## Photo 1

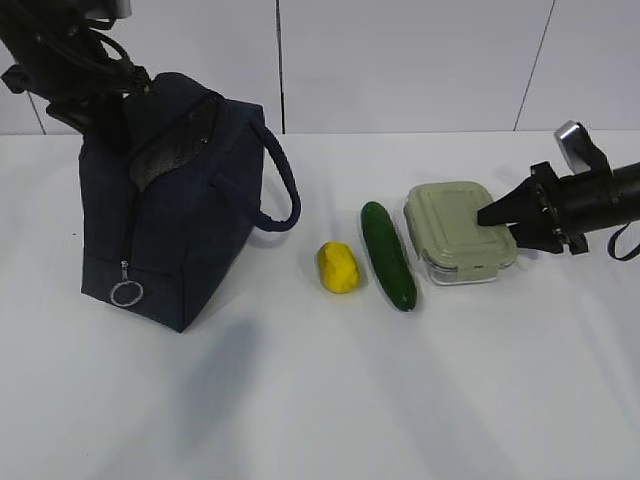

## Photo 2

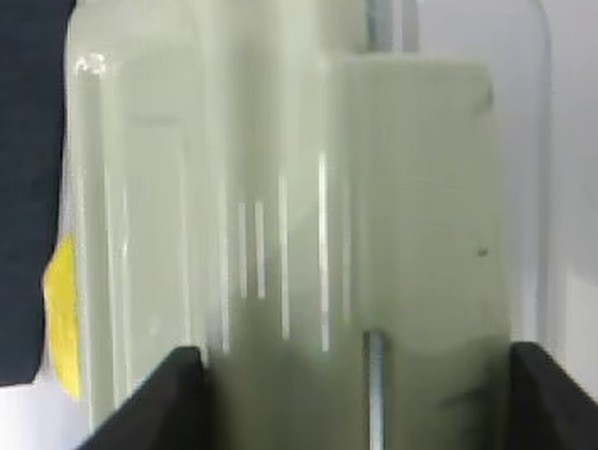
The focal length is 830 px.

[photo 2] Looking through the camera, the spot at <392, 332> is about 9.4 centimetres away.
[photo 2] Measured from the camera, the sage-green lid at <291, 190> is 9.7 centimetres away.
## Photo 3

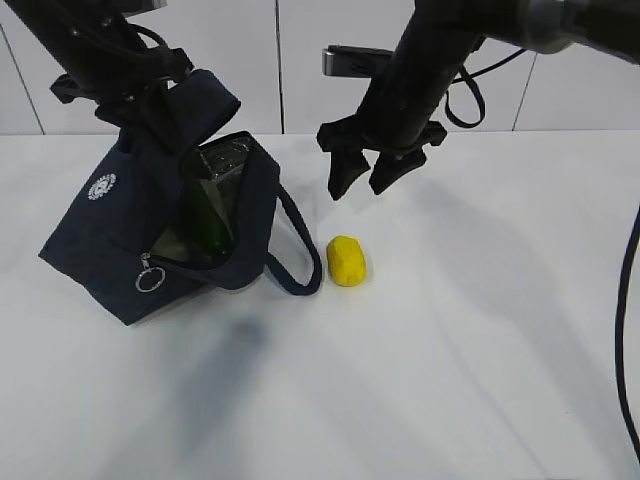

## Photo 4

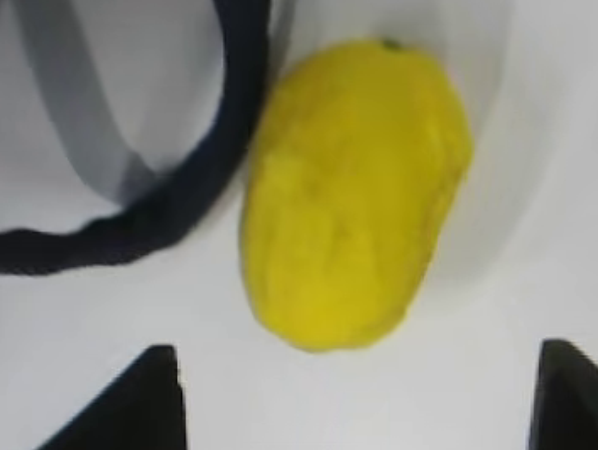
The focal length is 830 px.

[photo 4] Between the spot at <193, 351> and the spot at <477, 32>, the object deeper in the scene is the spot at <193, 351>.
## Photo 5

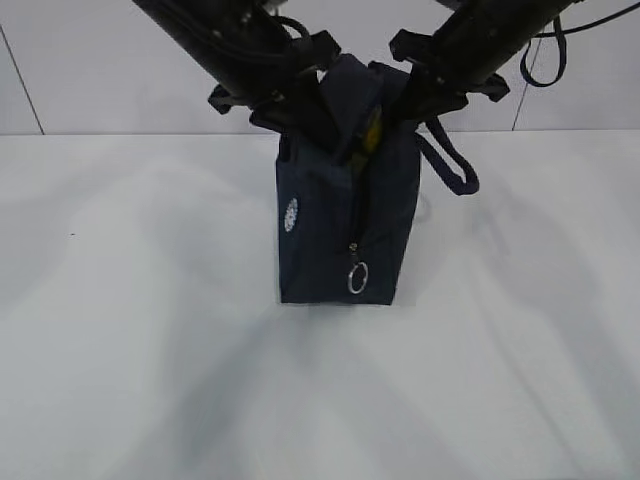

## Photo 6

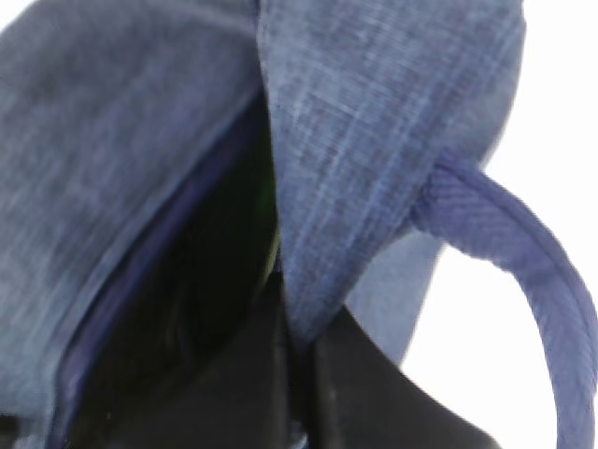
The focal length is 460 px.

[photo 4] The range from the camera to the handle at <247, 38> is 23.5 centimetres.
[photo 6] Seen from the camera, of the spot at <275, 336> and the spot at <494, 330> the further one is the spot at <494, 330>.
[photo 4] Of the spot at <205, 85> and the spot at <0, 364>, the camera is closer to the spot at <205, 85>.
